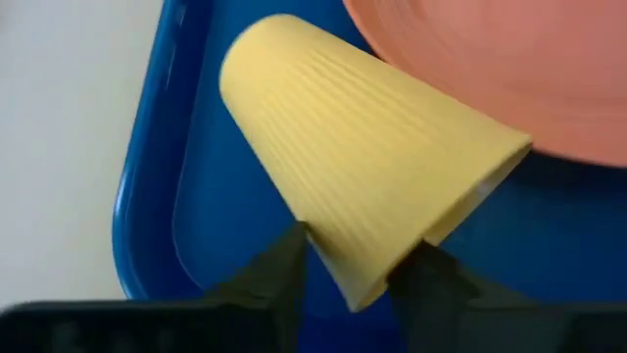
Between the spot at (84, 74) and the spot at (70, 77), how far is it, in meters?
0.013

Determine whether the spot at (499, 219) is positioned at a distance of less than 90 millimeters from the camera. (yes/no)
No

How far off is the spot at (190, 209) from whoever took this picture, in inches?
7.7

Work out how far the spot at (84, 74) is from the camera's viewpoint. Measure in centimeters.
24.0

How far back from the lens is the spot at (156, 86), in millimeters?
195

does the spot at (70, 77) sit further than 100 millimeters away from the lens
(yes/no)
Yes

